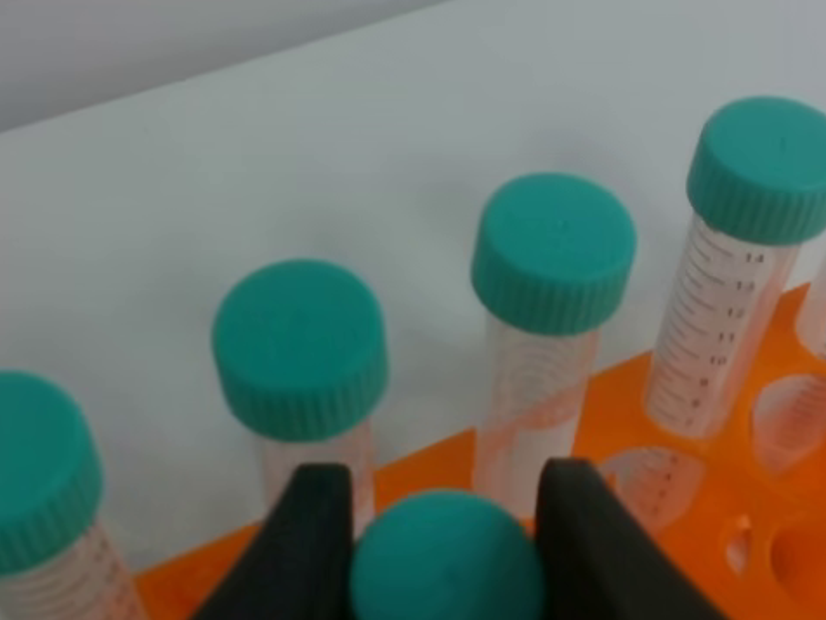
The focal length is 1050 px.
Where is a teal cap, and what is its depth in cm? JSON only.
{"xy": [297, 337], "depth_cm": 11.7}
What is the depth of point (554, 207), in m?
0.126
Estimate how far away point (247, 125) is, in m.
0.307
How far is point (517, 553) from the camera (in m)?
0.104
